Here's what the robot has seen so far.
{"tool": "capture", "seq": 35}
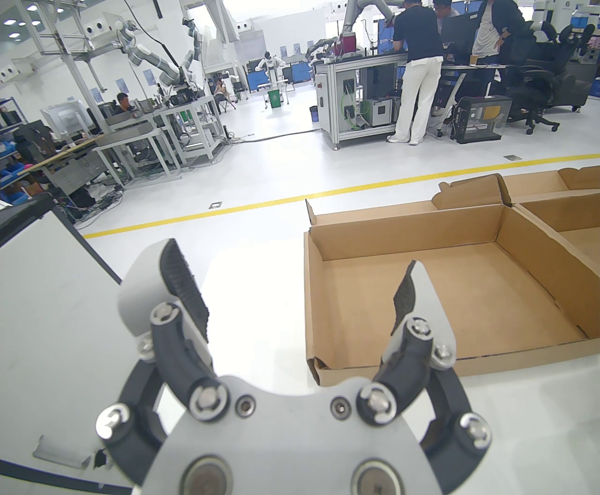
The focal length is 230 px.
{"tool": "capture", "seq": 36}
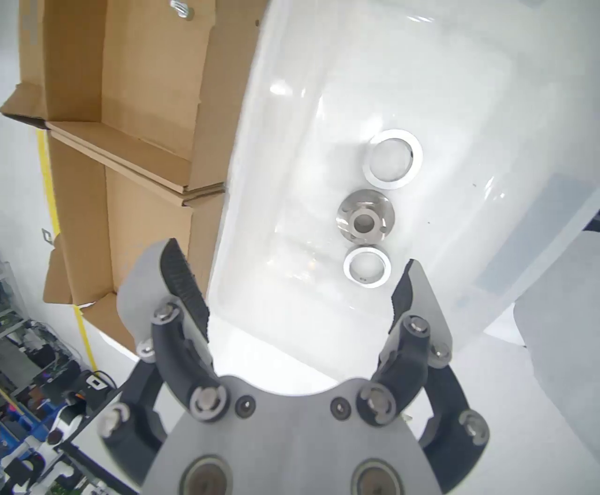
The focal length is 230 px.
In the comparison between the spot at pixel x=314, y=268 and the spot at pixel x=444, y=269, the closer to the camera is the spot at pixel x=444, y=269.
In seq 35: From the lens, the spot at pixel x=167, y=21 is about 3.2 m away.
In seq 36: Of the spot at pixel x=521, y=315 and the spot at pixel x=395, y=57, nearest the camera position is the spot at pixel x=395, y=57.
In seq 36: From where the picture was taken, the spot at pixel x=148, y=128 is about 0.3 m away.
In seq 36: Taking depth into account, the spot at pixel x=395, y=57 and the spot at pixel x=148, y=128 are 0.3 m apart.
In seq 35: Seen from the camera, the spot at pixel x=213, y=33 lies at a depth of 4.3 m.
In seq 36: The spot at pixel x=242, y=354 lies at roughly 0.4 m from the camera.
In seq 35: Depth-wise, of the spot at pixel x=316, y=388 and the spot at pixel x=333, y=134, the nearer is the spot at pixel x=316, y=388.
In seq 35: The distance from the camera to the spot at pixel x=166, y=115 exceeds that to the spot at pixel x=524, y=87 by 0.8 m.
